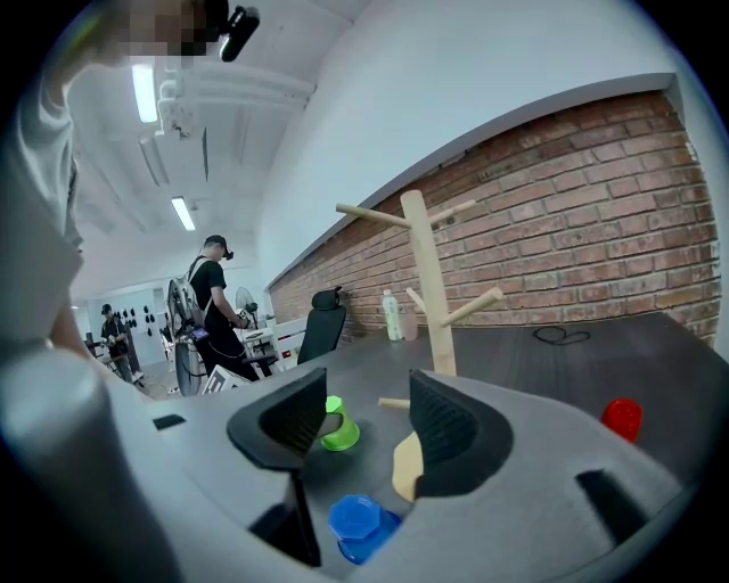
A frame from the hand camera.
- is point (507,265) closer than 200 millimetres to the camera
- No.
- How much distance separates the camera from point (406,170)?
- 603 millimetres.
- Work out how far point (215,200) is from the camera's viewpoint.
- 2465 millimetres.
- For my depth test, please say which of point (370,287) and point (295,268) is the farther object.
- Point (295,268).
- Work out how far point (272,388) is from the camera's viewpoint.
- 65 millimetres.
- In the actual world, point (272,388) is how far from point (507,265)?
- 705 millimetres.
